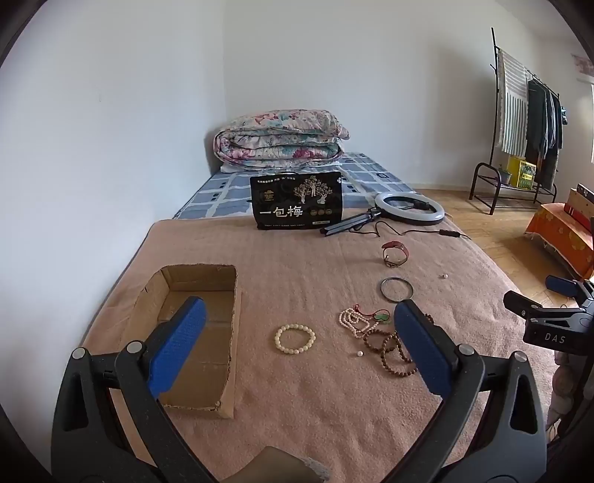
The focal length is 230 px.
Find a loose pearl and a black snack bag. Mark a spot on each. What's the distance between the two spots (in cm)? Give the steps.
Loose pearl: pixel (360, 353), depth ≈ 29.8 cm
Black snack bag: pixel (297, 200), depth ≈ 59.1 cm
Gap in the image plane ≈ 27.9 cm
Depth gap = 59.1 - 29.8 = 29.3 cm
Straight-line distance = sqrt(gap in the image plane^2 + depth gap^2) = sqrt(27.9^2 + 29.3^2) = 40.5 cm
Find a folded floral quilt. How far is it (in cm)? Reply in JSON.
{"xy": [278, 136], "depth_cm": 115.7}
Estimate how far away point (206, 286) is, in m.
0.409
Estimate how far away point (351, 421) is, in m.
0.210
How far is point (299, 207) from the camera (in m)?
0.595
